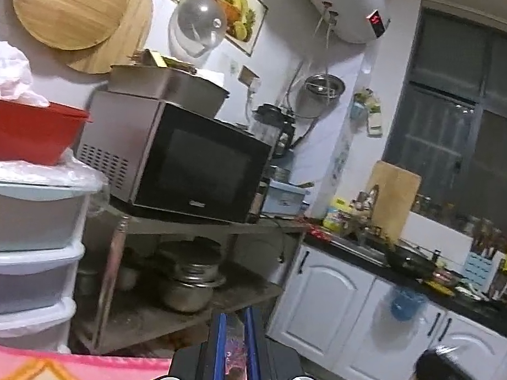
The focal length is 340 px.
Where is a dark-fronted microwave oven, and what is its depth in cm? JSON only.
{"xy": [164, 157], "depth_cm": 77.9}
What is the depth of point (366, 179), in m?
2.066
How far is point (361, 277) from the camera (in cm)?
157.6
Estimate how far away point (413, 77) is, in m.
1.965
